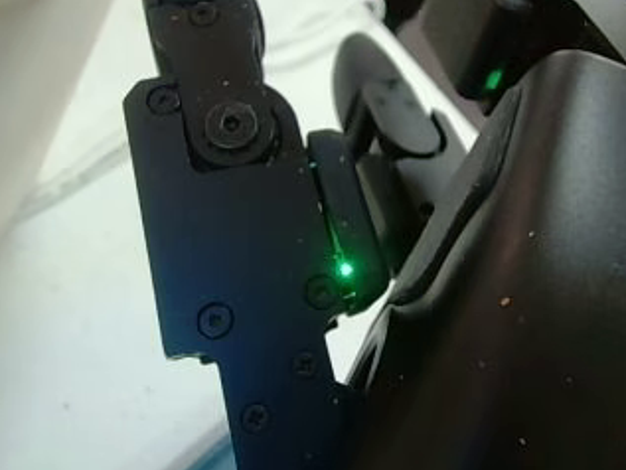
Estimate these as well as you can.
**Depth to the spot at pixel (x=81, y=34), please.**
around 15.3 centimetres

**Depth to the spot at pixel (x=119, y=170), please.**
around 27.3 centimetres

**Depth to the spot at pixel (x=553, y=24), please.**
around 9.2 centimetres

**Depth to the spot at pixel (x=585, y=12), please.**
around 8.7 centimetres

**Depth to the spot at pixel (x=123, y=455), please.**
around 22.2 centimetres

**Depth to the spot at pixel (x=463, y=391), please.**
around 5.4 centimetres

